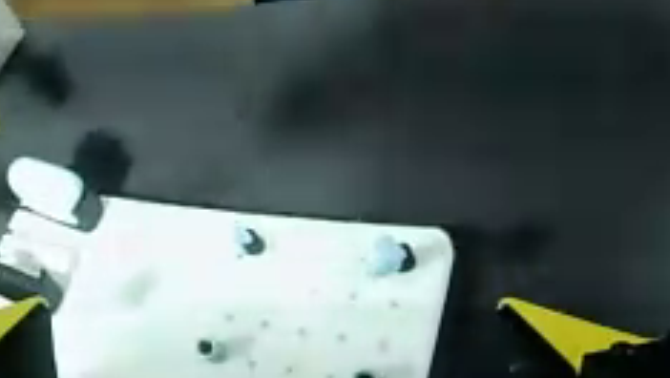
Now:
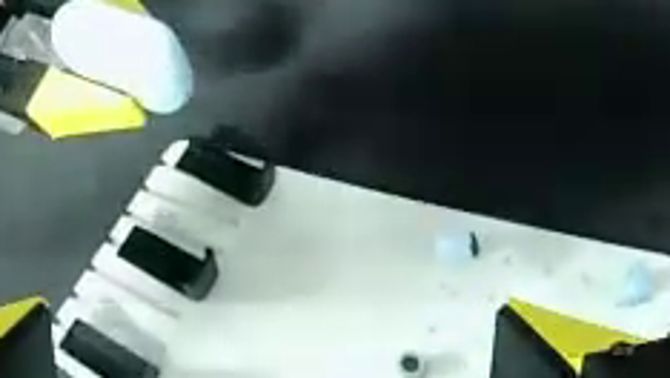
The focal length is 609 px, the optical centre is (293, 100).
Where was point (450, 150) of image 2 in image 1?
[257, 161]
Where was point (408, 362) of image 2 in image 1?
[214, 346]
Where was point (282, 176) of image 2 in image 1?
[119, 202]
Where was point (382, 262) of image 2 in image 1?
[196, 264]
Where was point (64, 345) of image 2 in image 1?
out of view
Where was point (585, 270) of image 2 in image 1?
[369, 251]
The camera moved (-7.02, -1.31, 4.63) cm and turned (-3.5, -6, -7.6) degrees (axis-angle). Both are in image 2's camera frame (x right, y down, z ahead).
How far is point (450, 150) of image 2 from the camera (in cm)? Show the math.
In image 1: (257, 161)
Lens distortion: small
Corrected for the turn = (257, 161) rotated by (3.5, 6, 7.6) degrees = (315, 123)
Shift in x = 315 − 450 = -135 px
Pixels from centre = 315 − 293 = 22 px
Depth = (focal length × move right − pixels from centre × move ahead) / shift = (609 × (-7.02) − 22 × 4.63) / (-135) = (-4275.18 − 101.86) / (-135) = -4377.04 / (-135) = 32.4 cm
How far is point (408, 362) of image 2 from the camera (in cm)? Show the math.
In image 1: (214, 346)
Lens distortion: too large to triangulate
Depth by eye ≈ 23.3 cm
